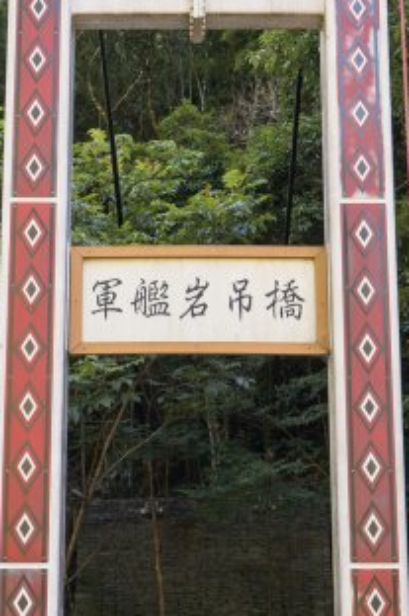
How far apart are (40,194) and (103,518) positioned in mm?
8074

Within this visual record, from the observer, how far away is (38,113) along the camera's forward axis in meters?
3.90

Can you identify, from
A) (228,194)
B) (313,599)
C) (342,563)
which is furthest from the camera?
(313,599)

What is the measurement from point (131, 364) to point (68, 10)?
11.9 feet

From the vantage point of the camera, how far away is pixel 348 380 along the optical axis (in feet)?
12.1

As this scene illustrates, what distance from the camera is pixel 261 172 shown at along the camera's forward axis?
10239 mm

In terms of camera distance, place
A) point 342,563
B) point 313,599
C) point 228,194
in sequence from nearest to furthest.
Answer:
1. point 342,563
2. point 228,194
3. point 313,599

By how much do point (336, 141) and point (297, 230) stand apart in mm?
6342

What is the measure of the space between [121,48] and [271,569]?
601 centimetres

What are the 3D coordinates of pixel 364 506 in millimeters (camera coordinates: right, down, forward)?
(506, 626, 3611)

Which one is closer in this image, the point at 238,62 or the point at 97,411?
the point at 97,411

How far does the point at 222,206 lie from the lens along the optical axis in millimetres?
7358

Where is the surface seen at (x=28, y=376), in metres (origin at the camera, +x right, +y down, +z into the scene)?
(-0.56, 0.22, 3.67)

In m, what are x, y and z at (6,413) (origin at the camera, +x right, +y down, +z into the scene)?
(-0.63, 0.34, 3.64)

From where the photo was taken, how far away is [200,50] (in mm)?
13284

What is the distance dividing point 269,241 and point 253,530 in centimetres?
281

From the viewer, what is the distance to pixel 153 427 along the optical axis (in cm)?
1089

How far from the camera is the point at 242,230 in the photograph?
7.58 m

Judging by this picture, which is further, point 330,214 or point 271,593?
point 271,593

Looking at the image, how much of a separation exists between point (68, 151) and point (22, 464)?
3.49 feet

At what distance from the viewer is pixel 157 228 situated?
767cm

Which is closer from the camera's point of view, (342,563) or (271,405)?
(342,563)

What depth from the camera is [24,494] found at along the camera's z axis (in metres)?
3.57
